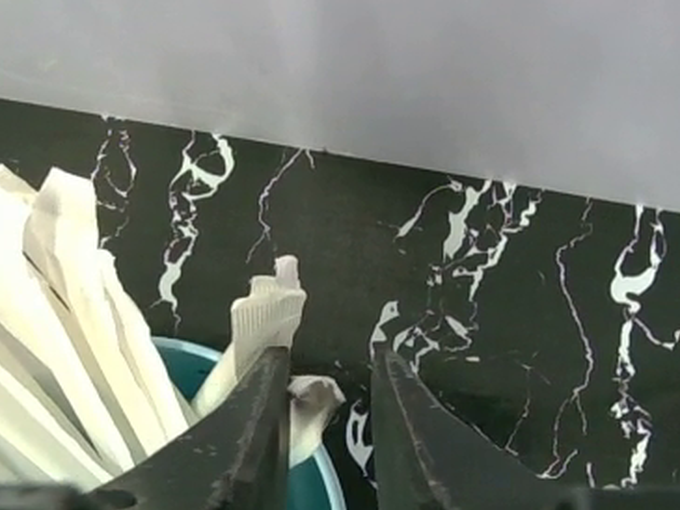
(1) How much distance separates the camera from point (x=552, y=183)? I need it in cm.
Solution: 36.1 centimeters
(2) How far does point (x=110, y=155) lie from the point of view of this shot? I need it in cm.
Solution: 36.6 centimeters
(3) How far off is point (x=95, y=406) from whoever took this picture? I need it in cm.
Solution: 16.4 centimeters
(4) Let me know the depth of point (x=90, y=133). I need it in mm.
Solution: 370 millimeters
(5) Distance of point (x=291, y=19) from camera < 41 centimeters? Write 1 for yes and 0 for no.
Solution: 1
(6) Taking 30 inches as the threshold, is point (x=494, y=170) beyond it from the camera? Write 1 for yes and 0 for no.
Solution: 0
